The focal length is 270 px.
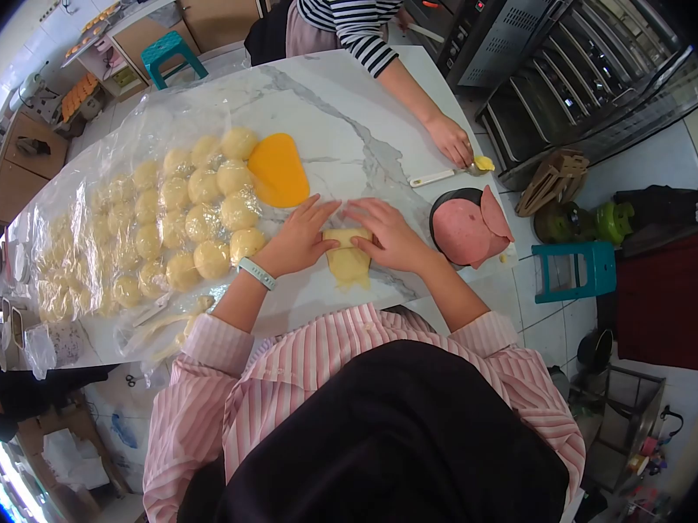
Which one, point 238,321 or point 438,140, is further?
point 438,140

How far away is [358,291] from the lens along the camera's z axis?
0.447 m

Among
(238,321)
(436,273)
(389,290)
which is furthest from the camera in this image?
(389,290)

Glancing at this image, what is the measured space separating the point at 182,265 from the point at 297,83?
438 millimetres

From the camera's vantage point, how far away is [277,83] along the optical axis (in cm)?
48.3

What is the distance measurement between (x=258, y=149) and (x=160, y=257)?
26.8 centimetres

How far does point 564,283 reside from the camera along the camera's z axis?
1.369 m

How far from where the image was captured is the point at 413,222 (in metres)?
0.466

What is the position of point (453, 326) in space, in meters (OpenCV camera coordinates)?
(0.160, 0.099, 0.383)

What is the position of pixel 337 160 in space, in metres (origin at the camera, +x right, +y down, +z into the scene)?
(-0.020, -0.185, 0.469)

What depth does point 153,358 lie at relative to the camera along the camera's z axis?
1.298 feet

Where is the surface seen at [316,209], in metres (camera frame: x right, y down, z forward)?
(-0.049, -0.080, 0.411)

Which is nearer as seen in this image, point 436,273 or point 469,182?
point 436,273

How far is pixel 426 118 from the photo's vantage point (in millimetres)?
455

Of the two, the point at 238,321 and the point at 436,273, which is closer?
the point at 238,321

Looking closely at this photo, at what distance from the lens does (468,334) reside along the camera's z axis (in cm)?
34.8

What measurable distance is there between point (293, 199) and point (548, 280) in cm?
161.2

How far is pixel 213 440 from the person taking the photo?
0.615 ft

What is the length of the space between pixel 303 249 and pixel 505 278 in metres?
1.357

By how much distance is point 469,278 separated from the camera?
1341 mm

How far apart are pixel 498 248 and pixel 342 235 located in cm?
26.6

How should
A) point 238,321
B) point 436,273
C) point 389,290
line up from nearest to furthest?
point 238,321
point 436,273
point 389,290

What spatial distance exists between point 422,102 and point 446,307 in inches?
14.96
